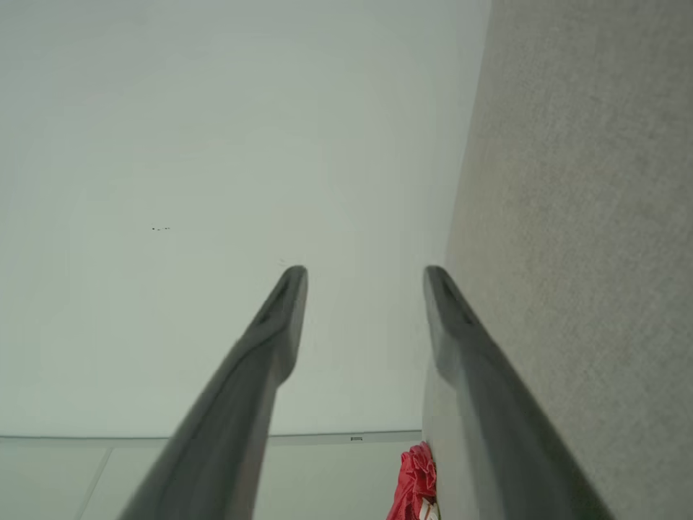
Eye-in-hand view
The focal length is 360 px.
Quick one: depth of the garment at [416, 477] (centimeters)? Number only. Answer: 55.4
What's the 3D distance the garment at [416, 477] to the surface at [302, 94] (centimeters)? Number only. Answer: 62.3
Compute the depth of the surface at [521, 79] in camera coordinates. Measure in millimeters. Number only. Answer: 241
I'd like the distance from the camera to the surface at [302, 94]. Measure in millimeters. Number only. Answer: 531
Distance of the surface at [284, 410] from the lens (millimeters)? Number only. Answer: 1071
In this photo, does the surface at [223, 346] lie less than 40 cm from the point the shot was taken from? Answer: no
